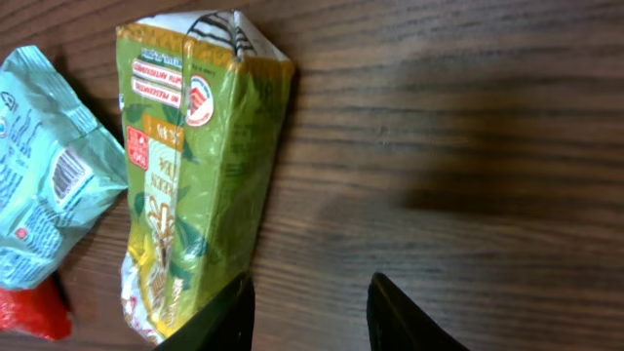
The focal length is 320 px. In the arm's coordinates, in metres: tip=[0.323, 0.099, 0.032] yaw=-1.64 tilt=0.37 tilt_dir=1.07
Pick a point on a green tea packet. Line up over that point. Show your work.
Green tea packet: pixel (207, 73)
Spot straight below the gripper: (341, 233)
Error right in the picture ≈ -0.032 m
Error up in the picture ≈ 0.062 m
Picture right, in the arm's axes = (cos(yaw), sin(yaw)) = (cos(-1.64), sin(-1.64)) = (-0.069, -0.998)
Picture up, in the arm's axes = (-sin(yaw), cos(yaw)) = (0.998, -0.069)
Move = error right × picture right + error up × picture up = -0.032 × (-0.069, -0.998) + 0.062 × (0.998, -0.069) = (0.064, 0.028) m
Target = tip + move = (0.323, 0.099) + (0.064, 0.028) = (0.387, 0.127) m
Length of the move = √(0.064² + 0.028²) = 0.070 m
Lined up already (within 0.02 m)? 0.070 ≥ 0.02, so no
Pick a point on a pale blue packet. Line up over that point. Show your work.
Pale blue packet: pixel (61, 154)
Spot straight below the gripper: (341, 233)
Error right in the picture ≈ -0.130 m
Error up in the picture ≈ 0.027 m
Picture right, in the arm's axes = (cos(yaw), sin(yaw)) = (cos(-1.64), sin(-1.64)) = (-0.069, -0.998)
Picture up, in the arm's axes = (-sin(yaw), cos(yaw)) = (0.998, -0.069)
Move = error right × picture right + error up × picture up = -0.130 × (-0.069, -0.998) + 0.027 × (0.998, -0.069) = (0.036, 0.128) m
Target = tip + move = (0.323, 0.099) + (0.036, 0.128) = (0.359, 0.227) m
Length of the move = √(0.036² + 0.128²) = 0.133 m
Lined up already (within 0.02 m)? 0.133 ≥ 0.02, so no
